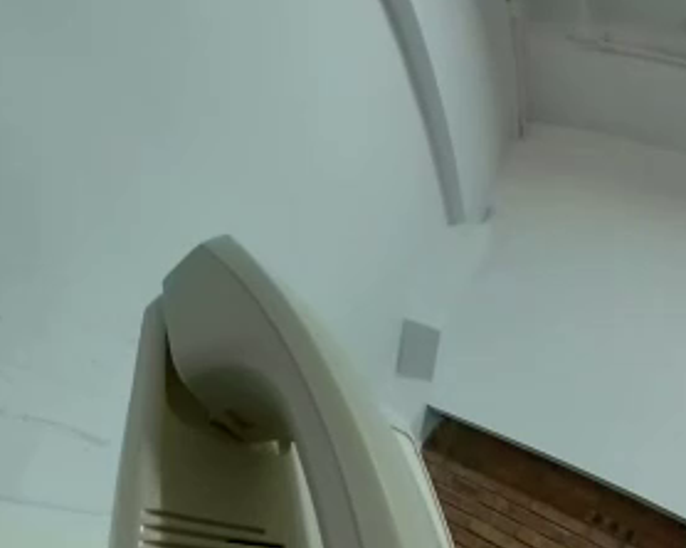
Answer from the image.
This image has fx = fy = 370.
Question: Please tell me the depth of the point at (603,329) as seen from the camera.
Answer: 1325 mm

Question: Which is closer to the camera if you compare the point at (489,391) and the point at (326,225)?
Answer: the point at (326,225)

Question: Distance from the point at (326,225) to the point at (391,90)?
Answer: 462 mm

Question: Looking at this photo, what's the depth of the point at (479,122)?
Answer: 1541 mm

